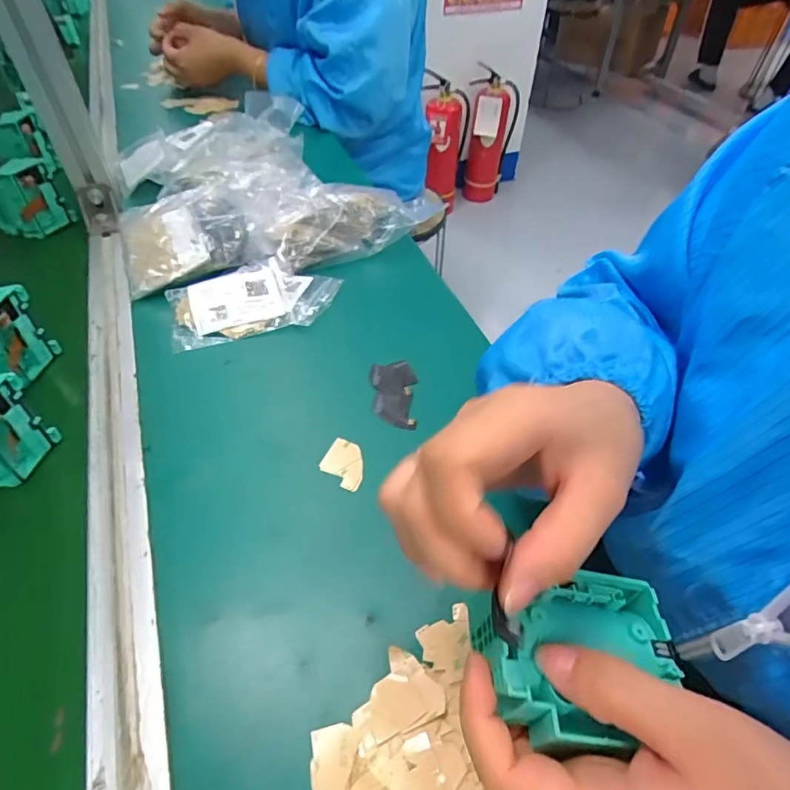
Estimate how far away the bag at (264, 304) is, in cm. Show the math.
Endpoints: (172, 318), (342, 281)
Real span: about 16.7 cm
Span in pixels = sqrt((342 - 172)^2 + (318 - 281)^2) = 174 px
Focal length: about 510 px
Distance = focal length * real span / span in pixels = 510 * 16.7 / 174 = 48.9 cm
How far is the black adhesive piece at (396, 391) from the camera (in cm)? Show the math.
Endpoints: (401, 360), (402, 429)
Real span: about 5.7 cm
Span in pixels = sqrt((402 - 401)^2 + (429 - 360)^2) = 69 px
Distance = focal length * real span / span in pixels = 510 * 5.7 / 69 = 42.1 cm
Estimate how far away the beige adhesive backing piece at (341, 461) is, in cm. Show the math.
Endpoints: (324, 454), (362, 480)
Real span: about 3.4 cm
Span in pixels = sqrt((362 - 324)^2 + (480 - 454)^2) = 46 px
Distance = focal length * real span / span in pixels = 510 * 3.4 / 46 = 37.7 cm
